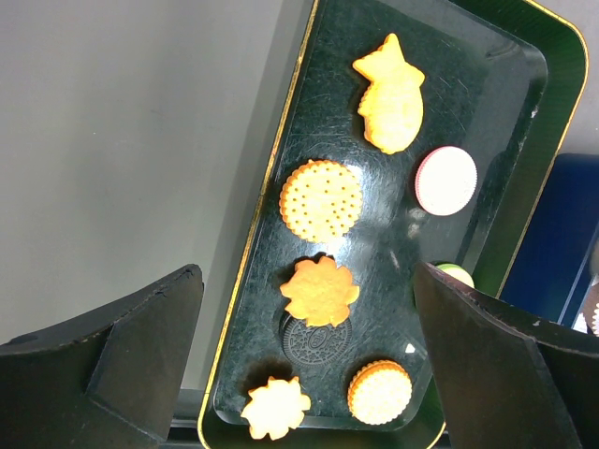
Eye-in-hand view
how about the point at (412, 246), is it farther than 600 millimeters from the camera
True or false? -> False
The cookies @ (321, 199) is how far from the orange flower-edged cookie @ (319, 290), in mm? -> 53 millimeters or so.
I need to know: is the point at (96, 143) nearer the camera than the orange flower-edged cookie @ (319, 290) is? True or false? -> True
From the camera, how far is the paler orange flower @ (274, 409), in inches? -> Its depth is about 9.1 inches.
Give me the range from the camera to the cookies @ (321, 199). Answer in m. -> 0.210 meters, roughly.
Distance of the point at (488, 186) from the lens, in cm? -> Approximately 25.3 centimeters.
